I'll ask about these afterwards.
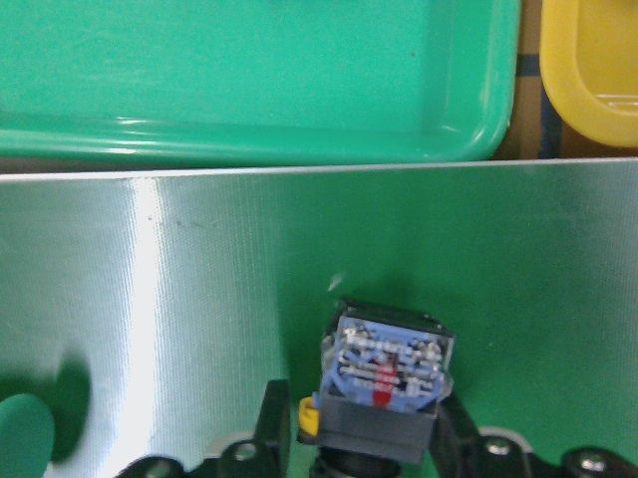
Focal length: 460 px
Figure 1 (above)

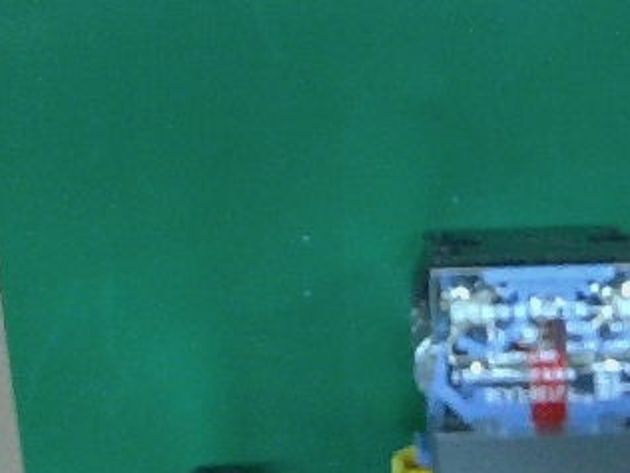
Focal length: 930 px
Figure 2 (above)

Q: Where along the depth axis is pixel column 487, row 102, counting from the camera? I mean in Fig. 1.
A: Pixel column 487, row 102 sits about 189 mm away.
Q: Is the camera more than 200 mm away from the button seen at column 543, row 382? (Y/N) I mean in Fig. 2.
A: N
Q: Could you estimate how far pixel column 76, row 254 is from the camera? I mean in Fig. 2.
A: About 151 mm.
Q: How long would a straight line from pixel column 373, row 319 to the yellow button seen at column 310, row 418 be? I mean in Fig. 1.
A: Close to 33 mm.
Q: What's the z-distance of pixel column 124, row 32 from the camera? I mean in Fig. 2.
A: Close to 144 mm.
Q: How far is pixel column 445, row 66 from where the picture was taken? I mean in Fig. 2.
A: Around 142 mm.
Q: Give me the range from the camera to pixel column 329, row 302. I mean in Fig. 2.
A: 150 mm, roughly.
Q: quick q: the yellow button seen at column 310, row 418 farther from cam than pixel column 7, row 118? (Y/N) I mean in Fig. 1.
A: N
